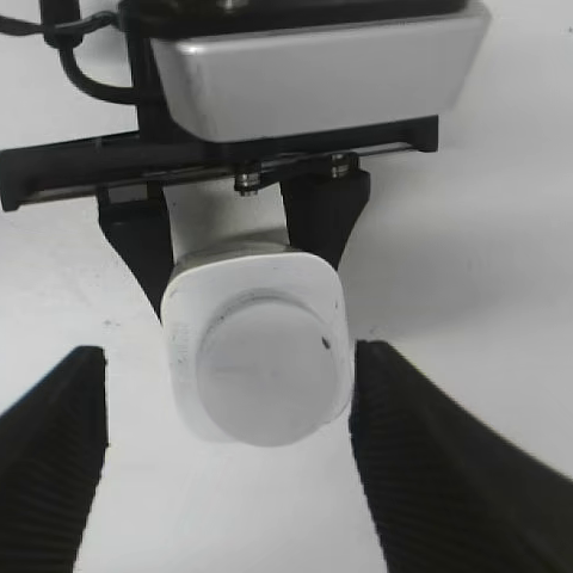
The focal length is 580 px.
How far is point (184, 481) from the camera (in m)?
0.275
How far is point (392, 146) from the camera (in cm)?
22.4
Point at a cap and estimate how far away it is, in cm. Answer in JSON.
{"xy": [263, 368], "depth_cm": 14.7}
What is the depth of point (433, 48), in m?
0.122
